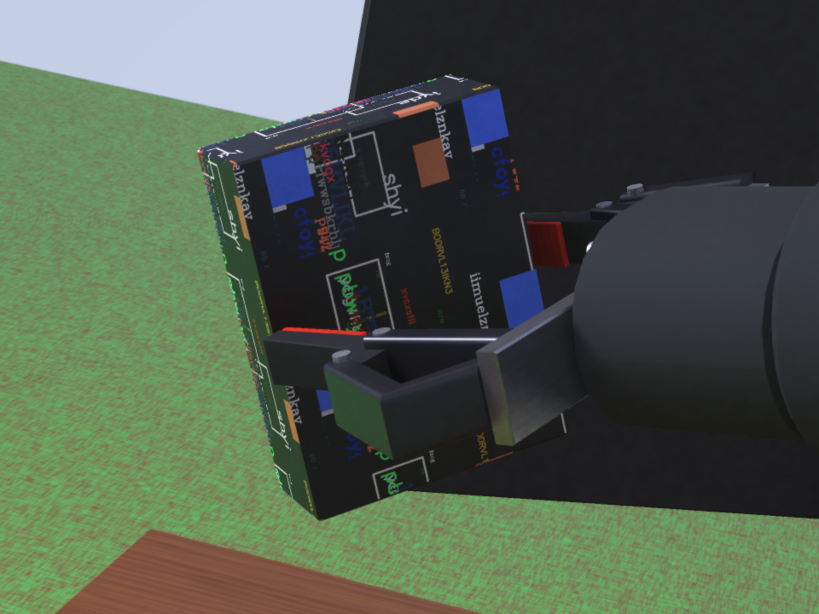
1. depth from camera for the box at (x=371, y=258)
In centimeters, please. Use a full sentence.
The distance from the camera to the box at (x=371, y=258) is 57.6 centimetres.
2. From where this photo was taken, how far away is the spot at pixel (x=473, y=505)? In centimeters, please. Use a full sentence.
The spot at pixel (x=473, y=505) sits 307.6 centimetres from the camera.
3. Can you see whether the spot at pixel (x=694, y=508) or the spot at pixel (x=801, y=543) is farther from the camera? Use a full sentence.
Of the pair the spot at pixel (x=694, y=508) and the spot at pixel (x=801, y=543), the one farther out is the spot at pixel (x=801, y=543).
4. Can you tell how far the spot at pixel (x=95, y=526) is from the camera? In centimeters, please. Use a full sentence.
The scene depth at the spot at pixel (x=95, y=526) is 275.6 centimetres.
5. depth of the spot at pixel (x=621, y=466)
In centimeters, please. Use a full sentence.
The photo places the spot at pixel (x=621, y=466) at a depth of 86.0 centimetres.
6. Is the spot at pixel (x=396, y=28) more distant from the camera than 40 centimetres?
yes
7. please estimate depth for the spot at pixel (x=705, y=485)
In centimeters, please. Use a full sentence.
The estimated depth of the spot at pixel (x=705, y=485) from the camera is 87.3 centimetres.
